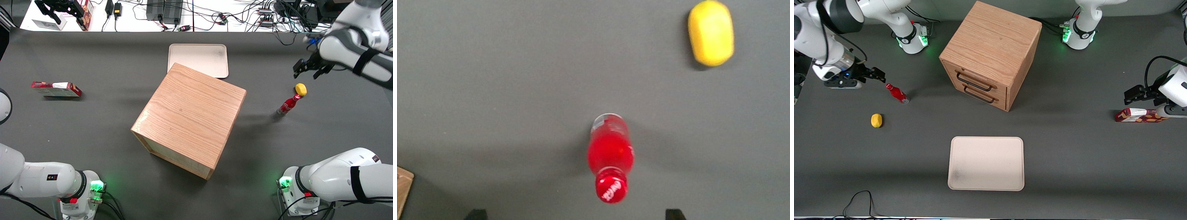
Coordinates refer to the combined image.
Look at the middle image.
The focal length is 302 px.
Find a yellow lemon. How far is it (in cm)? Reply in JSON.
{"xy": [710, 32], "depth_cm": 36.8}
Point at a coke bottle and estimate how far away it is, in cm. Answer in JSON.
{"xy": [609, 157], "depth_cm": 29.5}
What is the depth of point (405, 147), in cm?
45.2
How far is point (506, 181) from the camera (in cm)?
46.0
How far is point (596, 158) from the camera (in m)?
0.304
